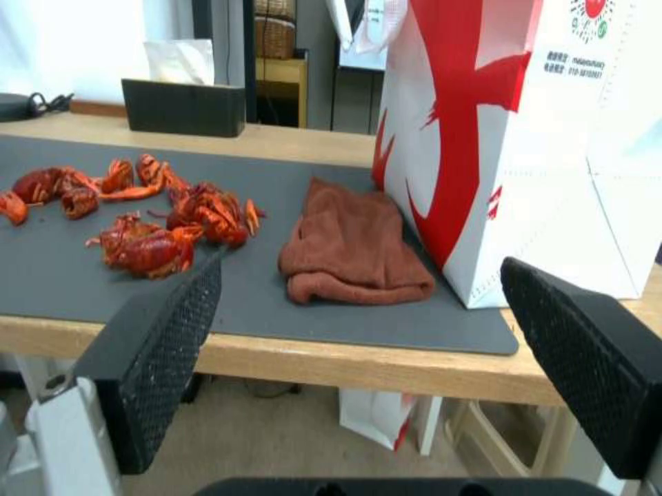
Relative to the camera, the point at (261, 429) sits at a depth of 116.6 cm.
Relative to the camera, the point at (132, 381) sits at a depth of 6.5 cm.
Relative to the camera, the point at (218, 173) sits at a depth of 54.5 cm.
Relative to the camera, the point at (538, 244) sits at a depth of 30.0 cm.
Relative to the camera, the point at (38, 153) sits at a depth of 55.5 cm.
